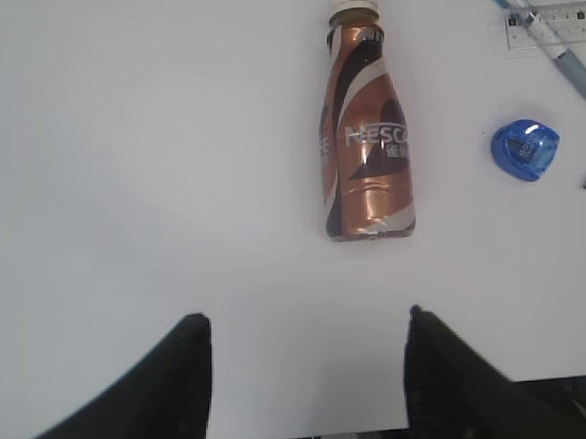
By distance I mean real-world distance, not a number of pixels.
Euclidean point (x=445, y=145)–point (x=67, y=5) ... 28.5 centimeters
point (x=67, y=5) camera range ... 37.1 centimeters
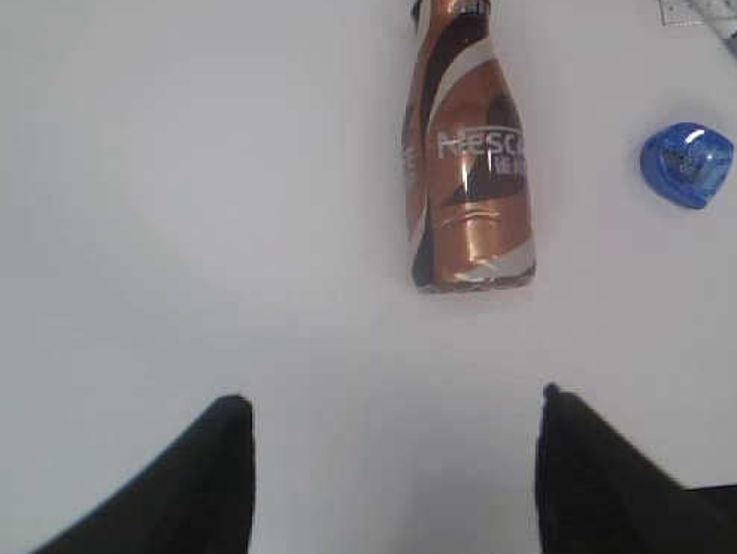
Euclidean point (x=682, y=324)–point (x=487, y=233) ... 13.0 centimeters
point (x=682, y=324) camera range ... 37.2 centimeters
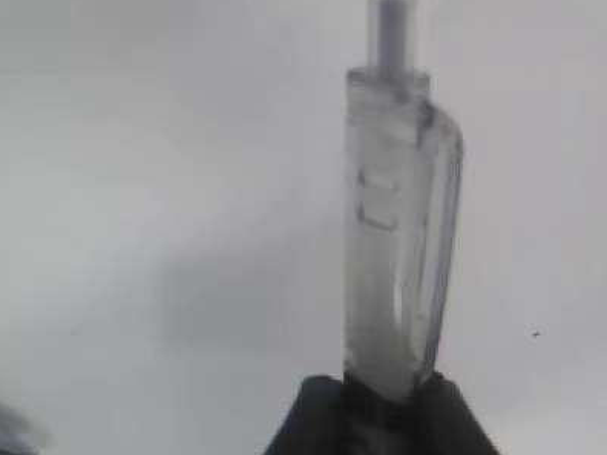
Euclidean point (x=218, y=426)–point (x=321, y=103) ... 7.8 centimeters
point (x=17, y=45) camera range ... 15.7 centimeters
